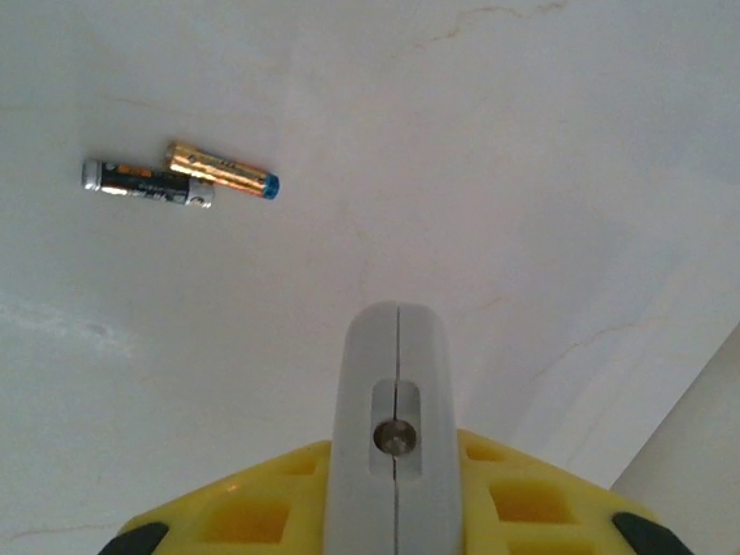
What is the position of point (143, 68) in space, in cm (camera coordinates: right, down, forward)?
(-7.4, -6.8, 16.6)

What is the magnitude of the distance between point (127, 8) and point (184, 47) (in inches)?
0.77

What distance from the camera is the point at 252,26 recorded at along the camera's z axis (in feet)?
0.580

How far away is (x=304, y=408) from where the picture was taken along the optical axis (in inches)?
10.86

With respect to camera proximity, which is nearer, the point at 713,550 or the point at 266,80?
the point at 266,80

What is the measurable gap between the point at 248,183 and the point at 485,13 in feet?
0.424

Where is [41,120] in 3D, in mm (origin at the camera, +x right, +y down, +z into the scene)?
(-102, -49, 158)

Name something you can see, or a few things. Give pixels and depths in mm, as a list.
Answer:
- batteries (183, 186): 182 mm
- black battery (137, 177): 173 mm
- gold battery (222, 171): 187 mm
- table (586, 154): 301 mm

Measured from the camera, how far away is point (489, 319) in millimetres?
326

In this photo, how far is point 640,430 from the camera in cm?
56.7

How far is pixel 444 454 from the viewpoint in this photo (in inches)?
2.66

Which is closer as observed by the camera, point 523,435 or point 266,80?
point 266,80

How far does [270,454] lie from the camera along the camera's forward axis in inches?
10.96

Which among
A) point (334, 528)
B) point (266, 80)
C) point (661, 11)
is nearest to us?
point (334, 528)

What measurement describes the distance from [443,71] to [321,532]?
0.680 feet

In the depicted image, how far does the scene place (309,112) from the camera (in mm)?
202

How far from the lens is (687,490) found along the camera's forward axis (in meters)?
0.603

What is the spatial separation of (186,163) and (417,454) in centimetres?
14.6
